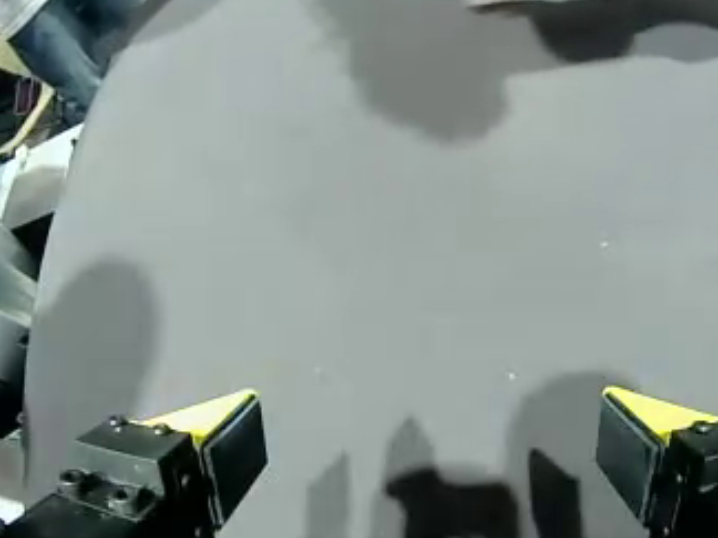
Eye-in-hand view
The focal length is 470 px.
- Looking at this photo, what's the depth of the spot at pixel [654, 83]?
- 26.1cm
- What is the range offset of the spot at pixel [464, 361] behind the spot at pixel [122, 426]?
- 14.6cm
- What is the range offset of the spot at pixel [60, 16] behind the spot at pixel [269, 291]?
- 60.0cm
- What distance separates the spot at pixel [269, 291] from the spot at pixel [122, 426]?
- 19.5cm
- Report the depth value at the spot at pixel [561, 215].
- 24.2cm
